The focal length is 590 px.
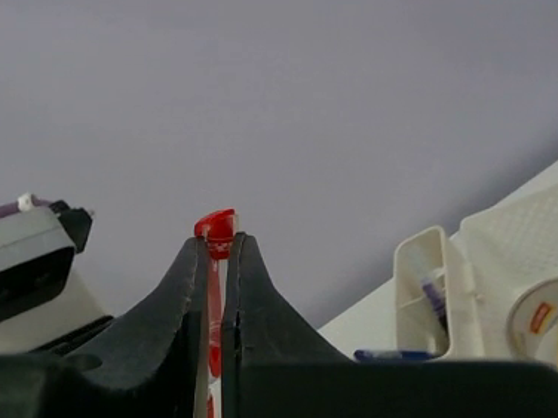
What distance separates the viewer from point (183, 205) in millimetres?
641

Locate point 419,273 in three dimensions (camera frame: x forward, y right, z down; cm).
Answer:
(48.6, 11.3, 5.2)

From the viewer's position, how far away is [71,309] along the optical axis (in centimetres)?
25.6

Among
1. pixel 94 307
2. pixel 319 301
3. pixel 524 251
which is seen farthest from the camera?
pixel 319 301

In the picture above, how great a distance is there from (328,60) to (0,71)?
1.068ft

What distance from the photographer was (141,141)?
0.602 m

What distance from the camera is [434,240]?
491 mm

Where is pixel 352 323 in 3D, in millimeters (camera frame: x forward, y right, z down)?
(677, 82, 129)

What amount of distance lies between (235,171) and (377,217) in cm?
17.6

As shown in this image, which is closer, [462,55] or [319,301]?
[462,55]

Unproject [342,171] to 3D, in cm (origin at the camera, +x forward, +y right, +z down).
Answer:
(65.3, 6.9, -4.2)

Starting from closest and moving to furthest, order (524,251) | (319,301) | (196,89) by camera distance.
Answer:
(524,251), (196,89), (319,301)

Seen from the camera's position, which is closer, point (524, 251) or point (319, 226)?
point (524, 251)

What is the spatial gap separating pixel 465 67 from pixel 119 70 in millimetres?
359

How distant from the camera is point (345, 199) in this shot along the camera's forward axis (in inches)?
26.36

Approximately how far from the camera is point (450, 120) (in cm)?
64.7

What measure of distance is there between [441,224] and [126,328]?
65.0 centimetres

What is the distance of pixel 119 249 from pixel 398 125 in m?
0.337

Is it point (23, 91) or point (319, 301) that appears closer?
point (23, 91)

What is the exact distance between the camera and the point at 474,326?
1.456ft

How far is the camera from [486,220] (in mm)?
536

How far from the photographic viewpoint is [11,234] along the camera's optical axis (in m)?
0.221
